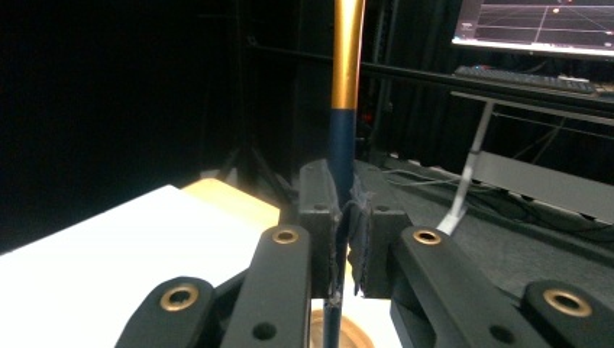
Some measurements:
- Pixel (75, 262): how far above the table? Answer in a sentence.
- It's 0.000 metres up.
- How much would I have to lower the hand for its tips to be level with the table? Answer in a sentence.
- The drop is 0.268 metres.
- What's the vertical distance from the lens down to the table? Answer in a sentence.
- The camera is at 0.325 metres.
